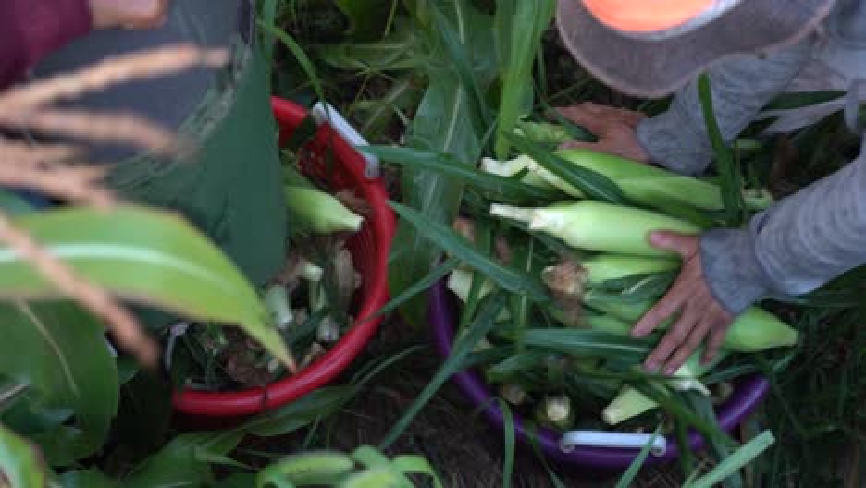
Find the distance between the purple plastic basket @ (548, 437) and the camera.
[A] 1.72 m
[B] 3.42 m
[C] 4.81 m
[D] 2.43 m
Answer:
A
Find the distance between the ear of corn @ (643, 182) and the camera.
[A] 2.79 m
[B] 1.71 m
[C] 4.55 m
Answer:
B
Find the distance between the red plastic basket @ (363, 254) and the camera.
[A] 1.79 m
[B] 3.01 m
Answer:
A
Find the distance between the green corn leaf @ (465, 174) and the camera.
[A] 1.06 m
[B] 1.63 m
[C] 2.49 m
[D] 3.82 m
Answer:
B
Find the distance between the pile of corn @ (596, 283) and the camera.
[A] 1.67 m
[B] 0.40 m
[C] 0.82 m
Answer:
A
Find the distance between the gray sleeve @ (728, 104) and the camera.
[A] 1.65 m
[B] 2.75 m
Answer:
A
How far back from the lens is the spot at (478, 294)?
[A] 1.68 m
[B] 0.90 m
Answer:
A
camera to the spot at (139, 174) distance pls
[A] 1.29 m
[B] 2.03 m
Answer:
A
